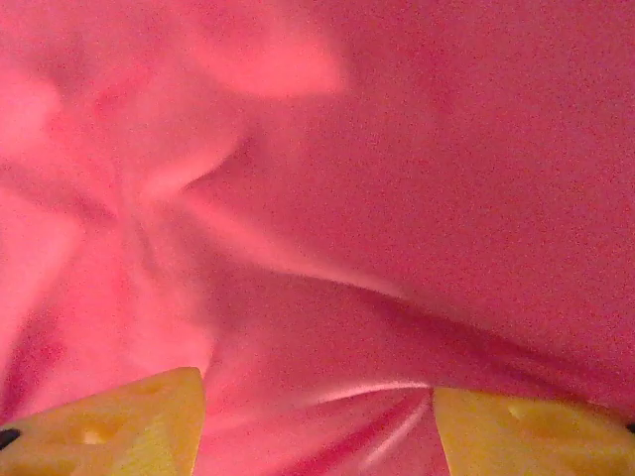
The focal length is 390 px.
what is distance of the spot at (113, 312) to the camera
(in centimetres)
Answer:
around 12.2 centimetres
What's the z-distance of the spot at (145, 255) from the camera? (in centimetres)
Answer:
around 10.6 centimetres
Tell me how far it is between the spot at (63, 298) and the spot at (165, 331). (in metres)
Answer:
around 0.038 metres
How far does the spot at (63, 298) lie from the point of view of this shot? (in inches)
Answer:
around 4.9 inches
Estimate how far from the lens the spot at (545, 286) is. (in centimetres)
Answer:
around 7.2 centimetres
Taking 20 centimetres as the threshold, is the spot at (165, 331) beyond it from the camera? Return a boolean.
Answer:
false
